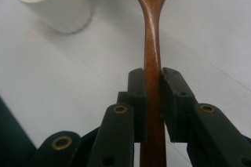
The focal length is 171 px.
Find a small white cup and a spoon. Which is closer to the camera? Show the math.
Small white cup: at (52, 2), depth ≈ 17.6 cm
Spoon: at (152, 29), depth ≈ 11.7 cm
Depths: 11.7 < 17.6
Closer: spoon
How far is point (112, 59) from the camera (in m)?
0.211
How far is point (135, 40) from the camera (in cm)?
21.3
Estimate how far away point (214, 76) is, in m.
0.182
